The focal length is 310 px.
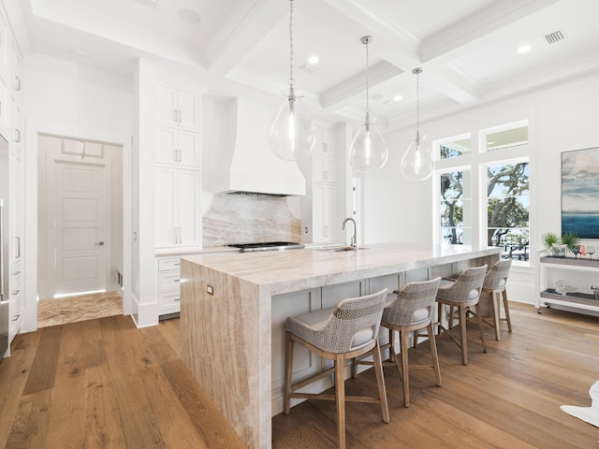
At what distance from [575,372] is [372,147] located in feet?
8.10

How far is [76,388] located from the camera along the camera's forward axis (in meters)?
2.19

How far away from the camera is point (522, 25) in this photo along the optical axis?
3.08 m

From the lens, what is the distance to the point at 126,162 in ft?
12.8

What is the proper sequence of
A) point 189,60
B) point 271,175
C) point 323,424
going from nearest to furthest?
point 323,424 < point 189,60 < point 271,175

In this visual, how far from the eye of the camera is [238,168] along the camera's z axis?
4.38m

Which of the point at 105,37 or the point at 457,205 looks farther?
the point at 457,205

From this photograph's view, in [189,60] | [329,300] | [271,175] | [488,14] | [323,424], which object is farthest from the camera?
[271,175]

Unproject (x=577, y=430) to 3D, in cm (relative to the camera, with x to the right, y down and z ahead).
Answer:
(157, 116, 175)

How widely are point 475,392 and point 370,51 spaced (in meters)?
3.45

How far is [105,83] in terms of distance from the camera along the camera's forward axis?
3.80m

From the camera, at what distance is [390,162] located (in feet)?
20.9

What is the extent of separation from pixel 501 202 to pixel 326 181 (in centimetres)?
285

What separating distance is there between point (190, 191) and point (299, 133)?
2.19m

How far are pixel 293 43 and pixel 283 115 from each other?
1570mm

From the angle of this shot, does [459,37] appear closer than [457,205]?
Yes

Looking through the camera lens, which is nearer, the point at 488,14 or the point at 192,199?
the point at 488,14

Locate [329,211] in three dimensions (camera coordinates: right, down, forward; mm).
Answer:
(566, -235, 5773)

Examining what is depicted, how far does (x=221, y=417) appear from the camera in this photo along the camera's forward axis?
6.13ft

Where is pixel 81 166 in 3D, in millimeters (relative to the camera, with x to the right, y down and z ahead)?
(-3483, -921, 4969)

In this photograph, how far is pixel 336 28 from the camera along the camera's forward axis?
2.97 m

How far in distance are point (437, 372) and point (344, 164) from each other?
13.6 feet

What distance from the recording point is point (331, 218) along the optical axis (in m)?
5.83
